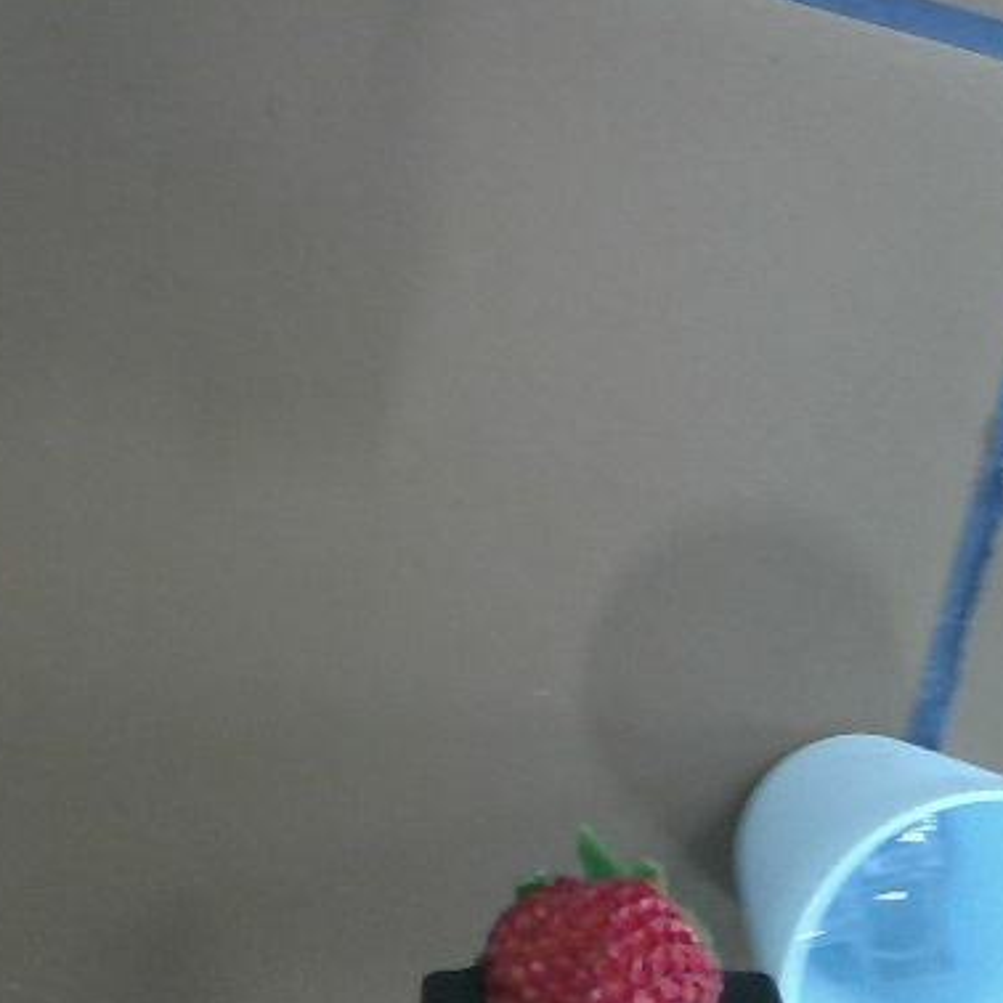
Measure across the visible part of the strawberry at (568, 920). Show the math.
True size ≈ 2.4 cm
Endpoints: (500, 920), (691, 920)
Size in pixels = 691 - 500 = 191 px
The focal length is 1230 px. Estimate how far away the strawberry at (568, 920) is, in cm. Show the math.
Depth = focal length × true size / size in pixels = 1230 × 2.4 / 191 = 15.5 cm
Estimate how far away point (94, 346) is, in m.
0.301
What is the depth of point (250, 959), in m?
0.299
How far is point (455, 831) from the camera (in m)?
0.303
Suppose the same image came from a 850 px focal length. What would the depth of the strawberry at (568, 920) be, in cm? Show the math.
Depth = focal length × true size / size in pixels = 850 × 2.4 / 191 = 10.7 cm
